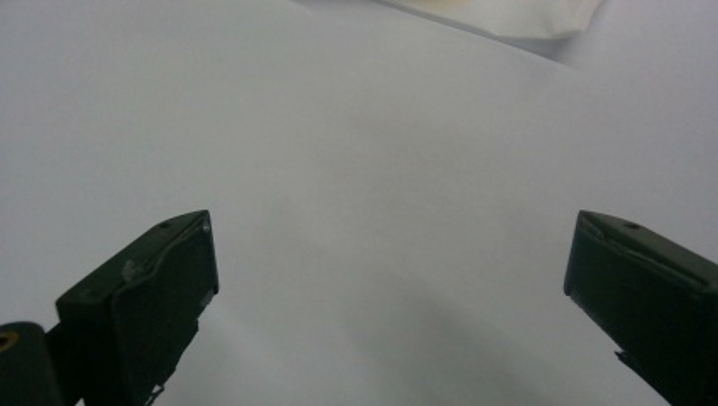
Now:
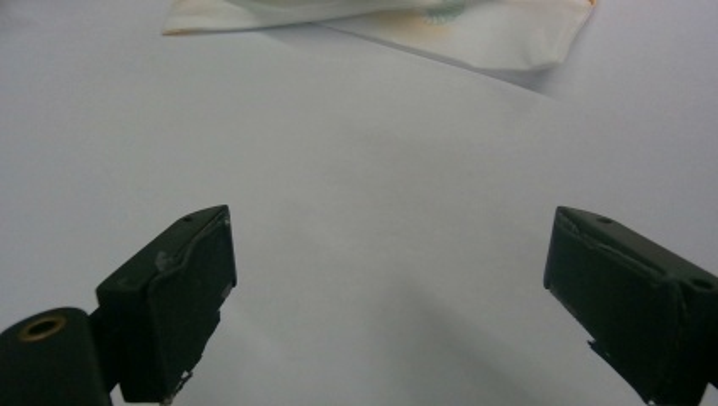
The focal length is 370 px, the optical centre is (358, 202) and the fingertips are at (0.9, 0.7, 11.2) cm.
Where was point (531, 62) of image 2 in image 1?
[552, 30]
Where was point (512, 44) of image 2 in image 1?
[534, 12]
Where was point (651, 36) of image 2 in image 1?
[676, 7]
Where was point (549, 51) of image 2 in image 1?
[571, 19]
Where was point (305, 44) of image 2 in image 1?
[323, 8]
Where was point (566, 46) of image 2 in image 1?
[589, 13]
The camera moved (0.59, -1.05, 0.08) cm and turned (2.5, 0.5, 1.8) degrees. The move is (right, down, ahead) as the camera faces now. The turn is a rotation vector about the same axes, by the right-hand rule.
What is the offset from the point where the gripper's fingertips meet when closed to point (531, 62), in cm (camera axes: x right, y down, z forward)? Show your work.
Same point in image 1: (552, 30)
Lens distortion: small
Corrected for the turn = (552, 30) rotated by (-2.5, -0.5, -1.8) degrees = (539, 44)
Parallax in y = 44 − 62 = -18 px
Pixels from centre = 44 − 202 = -158 px
Depth = (focal length × move down − pixels from centre × move ahead) ÷ parallax = (370 × (-1.05) − (-158) × 0.08) ÷ (-18) = (-388.5 − (-12.64)) ÷ (-18) = -375.86 ÷ (-18) = 20.9 cm
Right of the camera ≈ 9.8 cm
Down from the camera ≈ -8.0 cm
Offset = (right, down, depth) − fingertips = (9.8, -8.0, 20.9) − (0.9, 0.7, 11.2) = (8.9, -8.7, 9.7) cm
Between the fingers? no
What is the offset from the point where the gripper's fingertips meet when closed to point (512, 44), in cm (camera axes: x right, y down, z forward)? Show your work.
Same point in image 1: (534, 12)
Lens distortion: small
Corrected for the turn = (534, 12) rotated by (-2.5, -0.5, -1.8) degrees = (521, 27)
Parallax in y = 27 − 44 = -17 px
Pixels from centre = 27 − 202 = -175 px
Depth = (focal length × move down − pixels from centre × move ahead) ÷ parallax = (370 × (-1.05) − (-175) × 0.08) ÷ (-17) = (-388.5 − (-14)) ÷ (-17) = -374.5 ÷ (-17) = 22.0 cm
Right of the camera = (x − centre x) × depth ÷ focal length = (512 − 358) × 22.0 ÷ 370 = 9.2 cm
Down from the camera = (y − centre y) × depth ÷ focal length = (44 − 202) × 22.0 ÷ 370 = -9.4 cm
Offset = (right, down, depth) − fingertips = (9.2, -9.4, 22.0) − (0.9, 0.7, 11.2) = (8.3, -10.1, 10.8) cm
Between the fingers? no
